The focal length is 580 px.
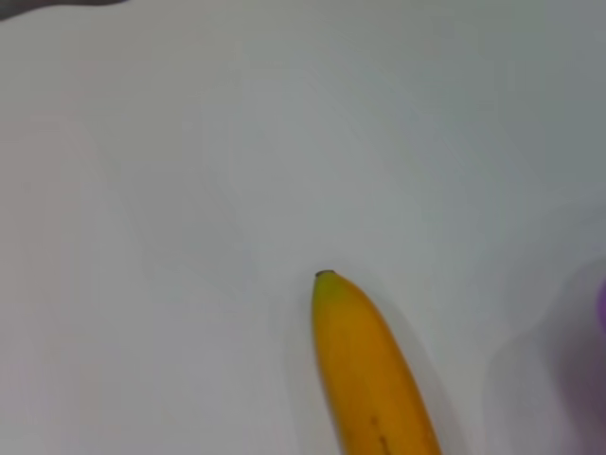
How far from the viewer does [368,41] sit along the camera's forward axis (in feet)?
1.219

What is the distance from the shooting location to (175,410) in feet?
0.859

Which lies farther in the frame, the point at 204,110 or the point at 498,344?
the point at 204,110

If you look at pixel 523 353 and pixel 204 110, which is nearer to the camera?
pixel 523 353

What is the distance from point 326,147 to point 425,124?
59mm

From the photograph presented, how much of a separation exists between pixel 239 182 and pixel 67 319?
4.47 inches

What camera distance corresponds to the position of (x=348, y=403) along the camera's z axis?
0.227 metres

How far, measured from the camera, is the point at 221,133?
1.123ft

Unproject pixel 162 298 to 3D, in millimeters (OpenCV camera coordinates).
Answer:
(-67, 34, 291)

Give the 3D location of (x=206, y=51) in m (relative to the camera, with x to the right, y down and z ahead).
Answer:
(-0.059, -0.117, 0.379)

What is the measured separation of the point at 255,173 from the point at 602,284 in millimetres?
185

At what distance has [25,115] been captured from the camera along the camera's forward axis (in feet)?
1.202

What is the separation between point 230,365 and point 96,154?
15.6cm

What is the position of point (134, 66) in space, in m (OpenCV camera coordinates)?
(-0.106, -0.107, 0.380)

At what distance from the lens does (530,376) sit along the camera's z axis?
25.8 cm

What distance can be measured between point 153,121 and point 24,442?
188mm

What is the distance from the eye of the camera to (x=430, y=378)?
0.260 metres

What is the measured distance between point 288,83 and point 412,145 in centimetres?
8.8

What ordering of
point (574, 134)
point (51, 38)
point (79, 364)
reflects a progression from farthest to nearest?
point (51, 38), point (574, 134), point (79, 364)

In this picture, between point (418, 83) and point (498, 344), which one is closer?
point (498, 344)

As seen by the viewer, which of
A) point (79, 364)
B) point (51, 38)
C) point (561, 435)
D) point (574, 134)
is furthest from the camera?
point (51, 38)

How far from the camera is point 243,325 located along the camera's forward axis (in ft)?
0.917

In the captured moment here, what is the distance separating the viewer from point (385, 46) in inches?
14.48
